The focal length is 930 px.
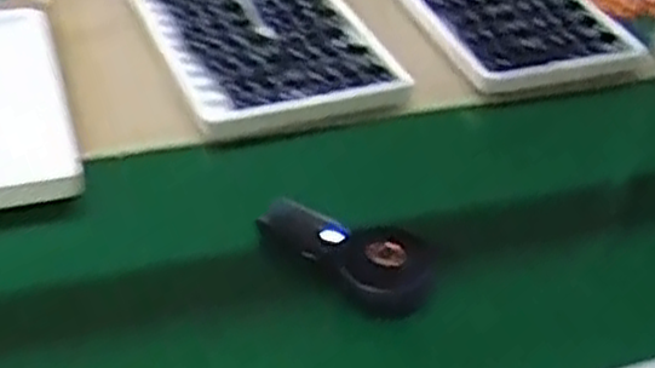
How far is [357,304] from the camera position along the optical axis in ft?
2.696

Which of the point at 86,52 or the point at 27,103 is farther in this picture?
the point at 86,52

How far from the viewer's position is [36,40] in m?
1.050

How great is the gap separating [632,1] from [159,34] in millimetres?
601

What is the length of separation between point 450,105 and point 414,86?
0.168 ft

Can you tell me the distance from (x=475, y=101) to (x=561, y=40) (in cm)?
13.6

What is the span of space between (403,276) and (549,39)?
396mm

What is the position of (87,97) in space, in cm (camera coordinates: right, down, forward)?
(-26.4, -9.6, 104.0)

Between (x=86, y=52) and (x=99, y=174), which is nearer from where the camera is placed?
(x=99, y=174)

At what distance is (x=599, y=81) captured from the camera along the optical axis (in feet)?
3.554

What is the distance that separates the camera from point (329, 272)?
84.5cm

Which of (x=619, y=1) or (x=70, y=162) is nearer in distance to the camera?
(x=70, y=162)

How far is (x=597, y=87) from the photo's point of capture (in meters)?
1.090

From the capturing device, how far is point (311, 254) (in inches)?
33.35

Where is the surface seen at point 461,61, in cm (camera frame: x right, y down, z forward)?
(15.4, -14.1, 105.4)

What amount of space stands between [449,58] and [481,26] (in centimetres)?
8.4

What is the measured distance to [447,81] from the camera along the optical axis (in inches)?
41.34

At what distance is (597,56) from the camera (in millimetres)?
1061

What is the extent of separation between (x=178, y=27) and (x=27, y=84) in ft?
0.631

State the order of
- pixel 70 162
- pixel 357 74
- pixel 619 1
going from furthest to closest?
pixel 619 1 → pixel 357 74 → pixel 70 162

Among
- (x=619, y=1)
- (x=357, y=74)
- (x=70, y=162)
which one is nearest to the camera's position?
(x=70, y=162)

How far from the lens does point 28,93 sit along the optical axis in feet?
3.203

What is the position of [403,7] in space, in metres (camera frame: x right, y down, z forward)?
(0.094, -0.217, 1.137)
